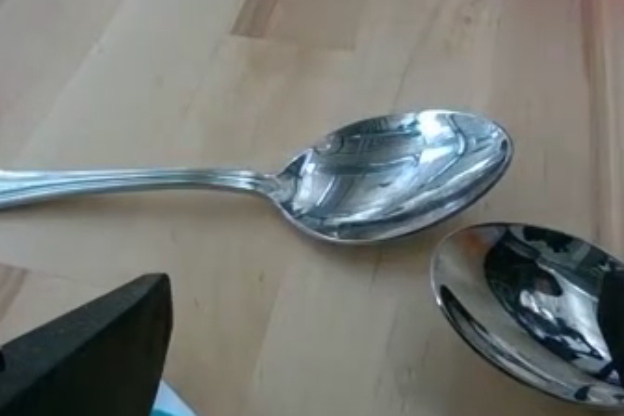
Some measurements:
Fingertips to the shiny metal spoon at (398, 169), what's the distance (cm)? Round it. 5 centimeters
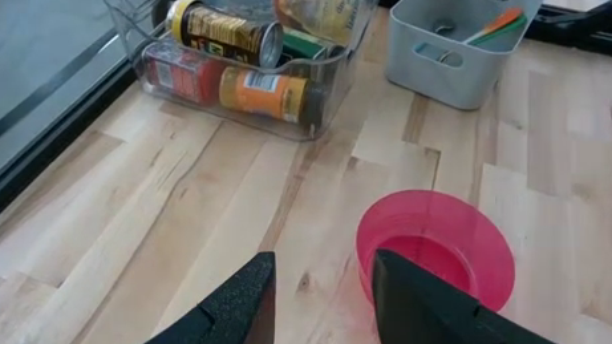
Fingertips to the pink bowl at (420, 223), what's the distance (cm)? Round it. 28 centimeters
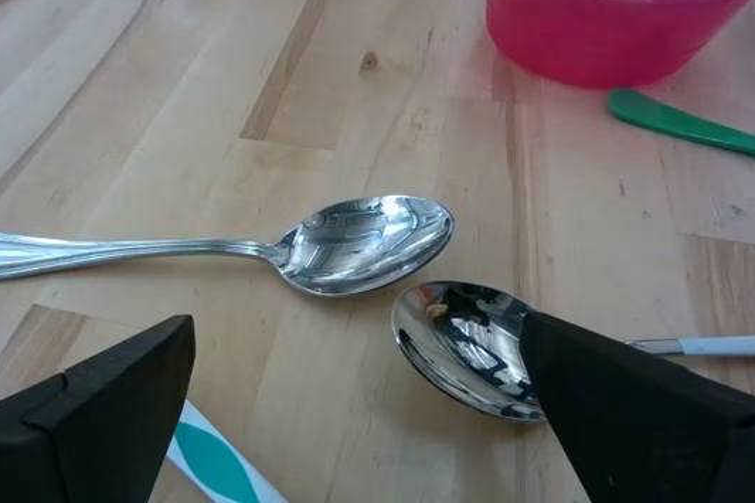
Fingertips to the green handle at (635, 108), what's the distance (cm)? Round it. 19 centimeters
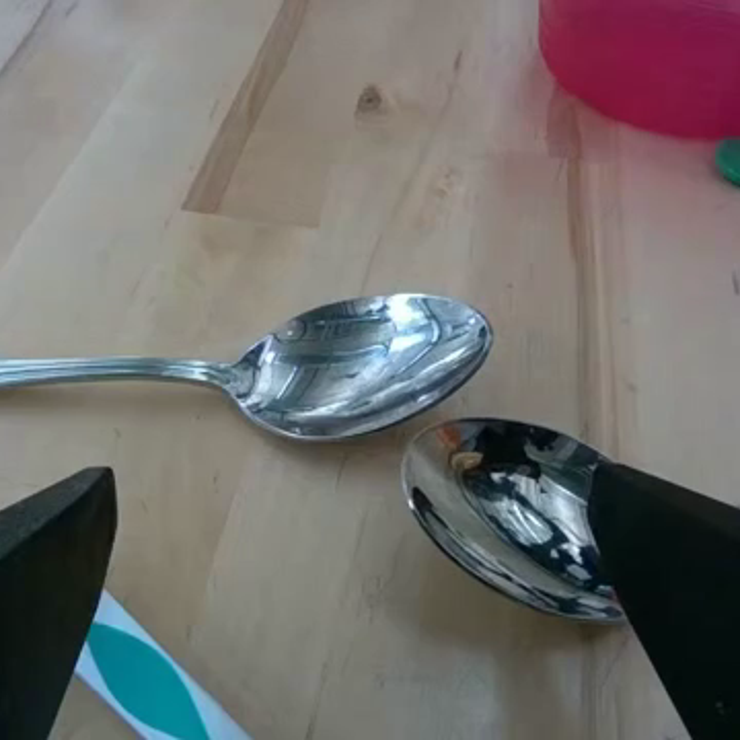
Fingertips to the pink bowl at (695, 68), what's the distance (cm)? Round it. 18 centimeters
